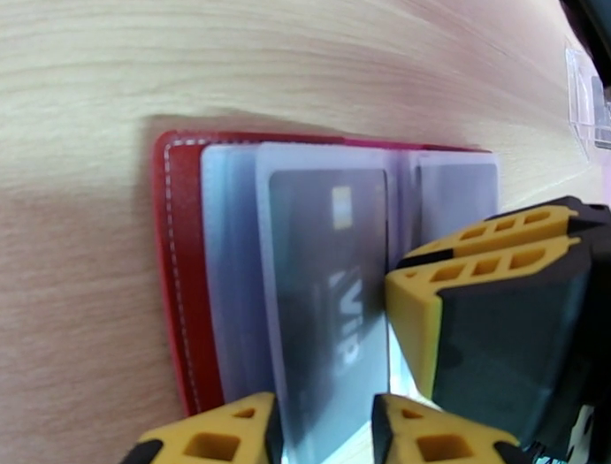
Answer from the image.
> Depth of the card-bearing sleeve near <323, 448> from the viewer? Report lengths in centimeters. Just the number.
10.8
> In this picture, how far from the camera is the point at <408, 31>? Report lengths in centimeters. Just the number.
13.2
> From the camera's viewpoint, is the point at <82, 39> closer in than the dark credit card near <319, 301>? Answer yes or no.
yes
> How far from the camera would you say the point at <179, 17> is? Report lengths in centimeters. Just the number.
8.2
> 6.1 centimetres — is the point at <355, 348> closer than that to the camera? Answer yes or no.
no
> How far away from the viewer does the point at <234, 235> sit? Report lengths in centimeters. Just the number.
9.0
